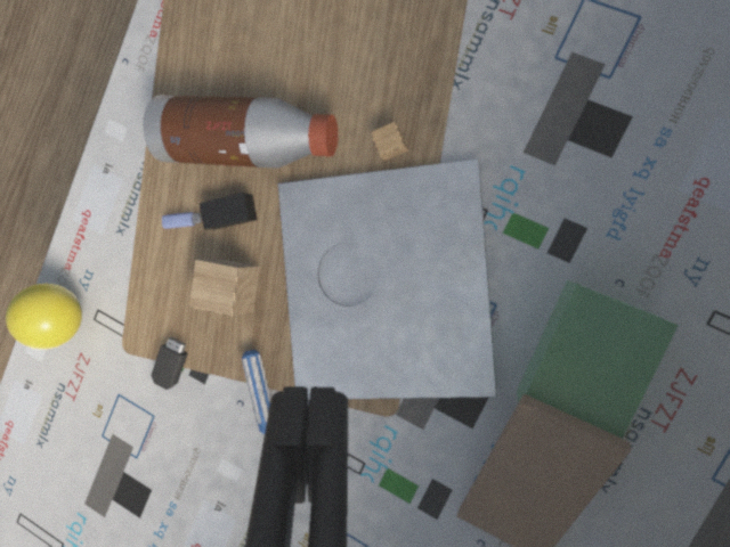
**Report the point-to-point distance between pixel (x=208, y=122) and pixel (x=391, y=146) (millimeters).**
135 millimeters

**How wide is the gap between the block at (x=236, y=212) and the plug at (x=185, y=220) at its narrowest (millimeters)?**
8 millimeters

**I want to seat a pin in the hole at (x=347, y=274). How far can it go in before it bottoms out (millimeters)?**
4 millimeters

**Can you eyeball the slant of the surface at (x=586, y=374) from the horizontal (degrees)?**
0°

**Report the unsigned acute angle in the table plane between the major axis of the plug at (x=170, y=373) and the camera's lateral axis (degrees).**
69°

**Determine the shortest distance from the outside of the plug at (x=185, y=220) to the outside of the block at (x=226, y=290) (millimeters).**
33 millimeters

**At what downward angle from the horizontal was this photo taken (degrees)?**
75°

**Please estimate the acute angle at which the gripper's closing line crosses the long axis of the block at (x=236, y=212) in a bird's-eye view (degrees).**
12°

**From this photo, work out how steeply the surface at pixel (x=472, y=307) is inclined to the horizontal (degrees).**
0°

